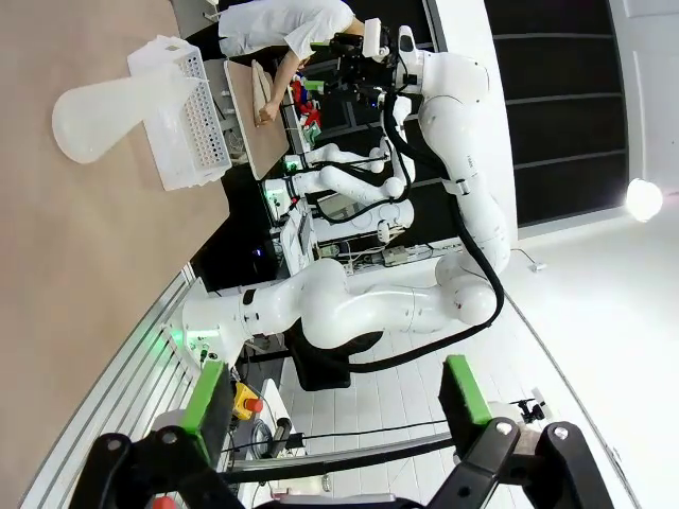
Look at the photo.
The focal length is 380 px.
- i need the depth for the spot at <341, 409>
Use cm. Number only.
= 292.3
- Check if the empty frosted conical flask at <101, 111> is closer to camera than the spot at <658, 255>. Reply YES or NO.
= YES
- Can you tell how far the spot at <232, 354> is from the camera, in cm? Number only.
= 88.3
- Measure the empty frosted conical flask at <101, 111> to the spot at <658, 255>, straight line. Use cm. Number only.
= 494.3
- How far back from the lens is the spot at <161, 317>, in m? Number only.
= 0.767
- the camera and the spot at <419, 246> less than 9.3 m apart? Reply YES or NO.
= YES
